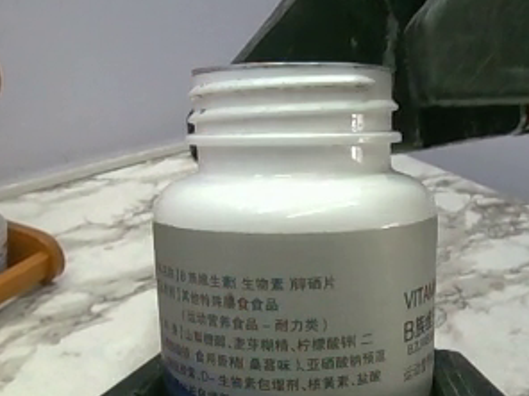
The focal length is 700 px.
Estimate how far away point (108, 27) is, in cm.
71.4
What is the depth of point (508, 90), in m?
0.103
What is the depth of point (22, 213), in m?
0.642
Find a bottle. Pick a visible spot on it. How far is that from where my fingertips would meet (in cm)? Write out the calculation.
Where the fingertips would meet: at (304, 367), depth ≈ 14.9 cm
Bottle: at (293, 248), depth ≈ 10.2 cm
Forward = object depth - fingertip depth = 10.2 - 14.9 = -4.7 cm
Right of the fingertips ≈ 0.1 cm
Down from the fingertips ≈ -2.3 cm
Distance = sqrt(forward^2 + right^2 + down^2) = sqrt((-4.7)^2 + 0.1^2 + (-2.3)^2) = 5.2 cm
